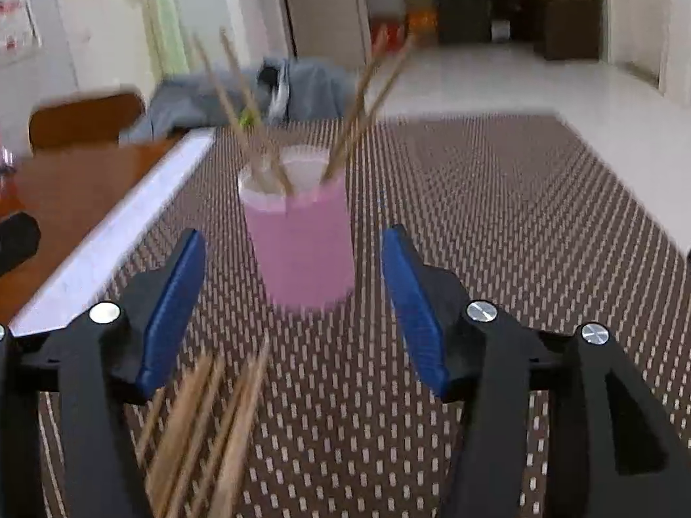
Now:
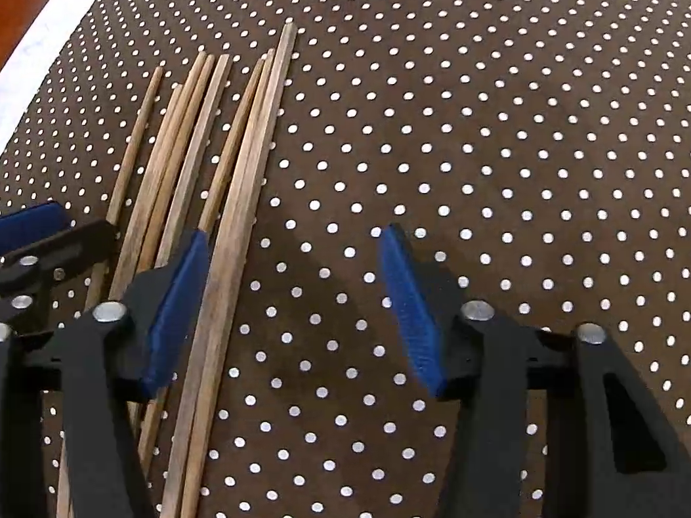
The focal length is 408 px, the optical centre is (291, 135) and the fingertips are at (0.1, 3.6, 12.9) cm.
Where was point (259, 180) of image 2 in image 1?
[249, 442]
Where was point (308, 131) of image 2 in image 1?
[282, 414]
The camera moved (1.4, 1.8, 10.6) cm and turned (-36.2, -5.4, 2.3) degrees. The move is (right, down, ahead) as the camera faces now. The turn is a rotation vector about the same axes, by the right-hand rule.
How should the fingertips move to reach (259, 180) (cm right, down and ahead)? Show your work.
In image 1: (249, 442)
Lens distortion: too large to triangulate
Depth by eye ≈ 16.7 cm
Right of the camera = (x - centre x) · depth / focal length = (259 - 291) · 16.7 / 408 = -1.3 cm
Down from the camera = (y - centre y) · depth / focal length = (180 - 135) · 16.7 / 408 = 1.8 cm
Offset = (right, down, depth) - fingertips = (-1.3, 1.8, 16.7) - (0.1, 3.6, 12.9) = (-1.4, -1.8, 3.8) cm
Between the fingers? no
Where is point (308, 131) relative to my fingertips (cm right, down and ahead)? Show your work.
In image 1: (282, 414)
Lens distortion: too large to triangulate
Depth by eye ≈ 17.5 cm
Right of the camera = (x - centre x) · depth / focal length = (308 - 291) · 17.5 / 408 = 0.7 cm
Down from the camera = (y - centre y) · depth / focal length = (131 - 135) · 17.5 / 408 = -0.2 cm
Offset = (right, down, depth) - fingertips = (0.7, -0.2, 17.5) - (0.1, 3.6, 12.9) = (0.6, -3.8, 4.6) cm
Between the fingers? no
